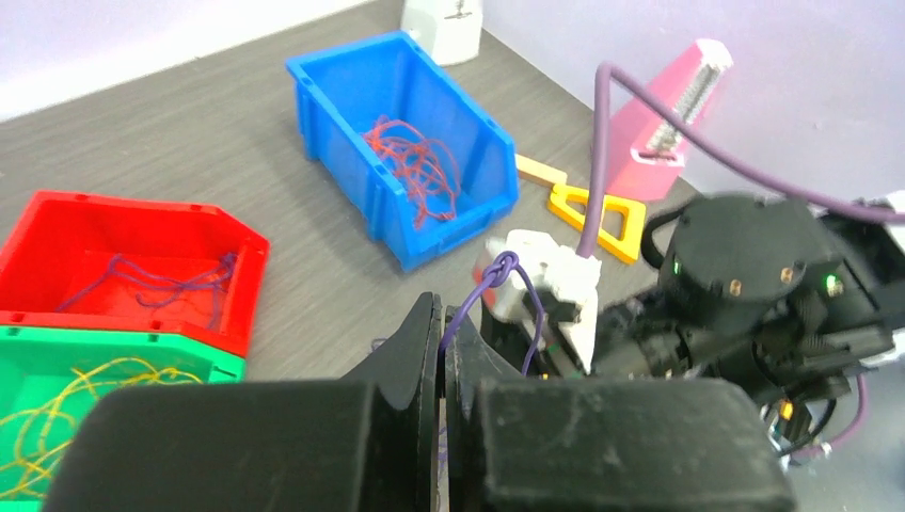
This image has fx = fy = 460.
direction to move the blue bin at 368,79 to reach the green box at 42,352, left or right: left
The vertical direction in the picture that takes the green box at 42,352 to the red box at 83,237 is up.
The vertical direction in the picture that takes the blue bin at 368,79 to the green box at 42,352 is down.
